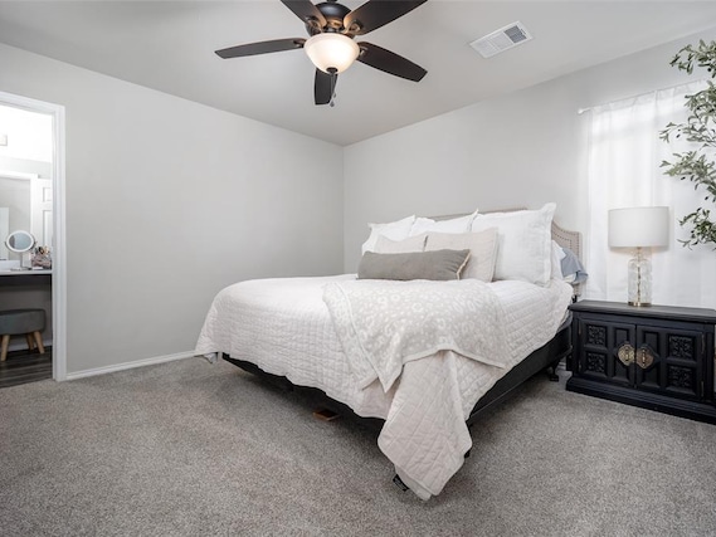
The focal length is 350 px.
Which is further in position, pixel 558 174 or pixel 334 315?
pixel 558 174

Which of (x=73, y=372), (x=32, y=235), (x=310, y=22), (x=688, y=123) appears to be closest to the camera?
(x=310, y=22)

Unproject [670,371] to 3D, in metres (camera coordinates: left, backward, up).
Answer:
(-1.89, -2.03, -0.63)

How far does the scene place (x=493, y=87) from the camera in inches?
122

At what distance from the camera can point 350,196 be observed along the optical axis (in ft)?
15.8

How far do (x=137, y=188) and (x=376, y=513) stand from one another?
10.7 feet

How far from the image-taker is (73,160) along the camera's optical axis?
2912 mm

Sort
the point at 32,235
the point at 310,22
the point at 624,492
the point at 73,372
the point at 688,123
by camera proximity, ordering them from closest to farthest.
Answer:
the point at 624,492, the point at 310,22, the point at 688,123, the point at 73,372, the point at 32,235

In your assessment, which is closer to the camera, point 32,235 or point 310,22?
point 310,22

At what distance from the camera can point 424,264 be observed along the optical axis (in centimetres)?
231

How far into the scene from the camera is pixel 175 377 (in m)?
2.86

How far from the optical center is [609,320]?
2.24m

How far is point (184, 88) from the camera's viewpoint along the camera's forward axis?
3.23 metres

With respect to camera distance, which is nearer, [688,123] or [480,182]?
[688,123]

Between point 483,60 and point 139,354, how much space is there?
3.85 m

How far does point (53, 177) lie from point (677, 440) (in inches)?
177

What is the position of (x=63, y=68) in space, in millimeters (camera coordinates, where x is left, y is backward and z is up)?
(2322, -2856, 1584)

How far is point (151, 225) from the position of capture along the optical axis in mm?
3297

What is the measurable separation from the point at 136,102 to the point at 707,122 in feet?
14.5

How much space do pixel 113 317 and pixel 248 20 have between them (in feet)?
8.55

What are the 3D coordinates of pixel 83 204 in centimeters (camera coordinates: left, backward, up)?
(225, -297, 53)

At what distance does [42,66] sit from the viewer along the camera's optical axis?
109 inches

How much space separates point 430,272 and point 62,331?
293 centimetres
